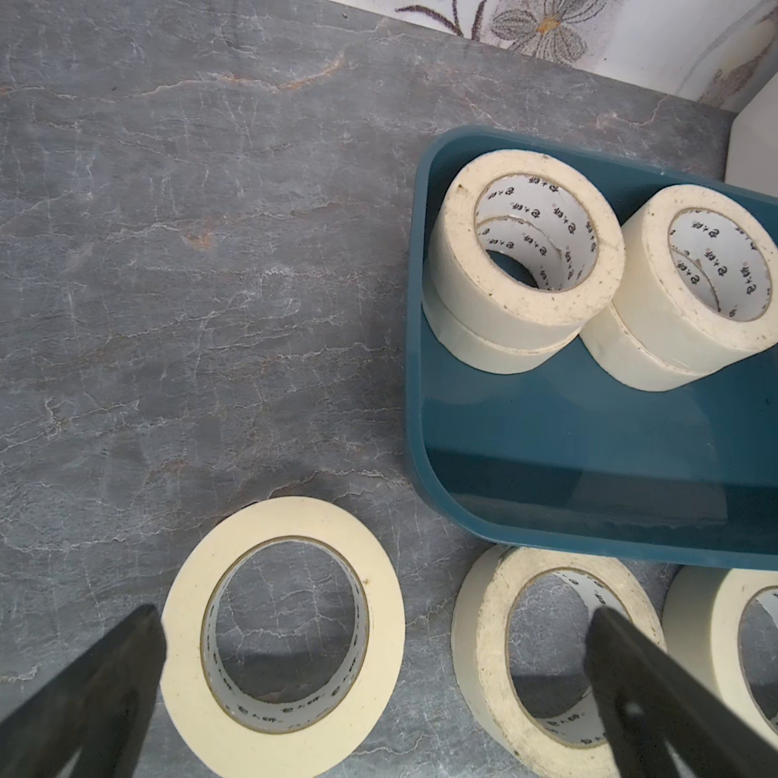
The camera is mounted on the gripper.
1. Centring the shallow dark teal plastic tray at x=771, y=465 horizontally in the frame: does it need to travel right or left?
left
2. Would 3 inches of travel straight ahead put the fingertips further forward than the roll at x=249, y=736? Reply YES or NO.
YES
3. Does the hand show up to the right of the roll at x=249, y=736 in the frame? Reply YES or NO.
YES
